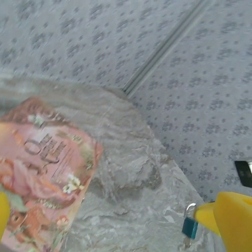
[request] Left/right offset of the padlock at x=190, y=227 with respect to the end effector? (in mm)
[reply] Approximately 116 mm right.
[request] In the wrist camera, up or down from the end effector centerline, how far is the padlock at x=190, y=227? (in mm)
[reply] I'd say 187 mm down.
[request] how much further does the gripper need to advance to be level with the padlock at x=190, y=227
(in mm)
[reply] About 136 mm, forward only.
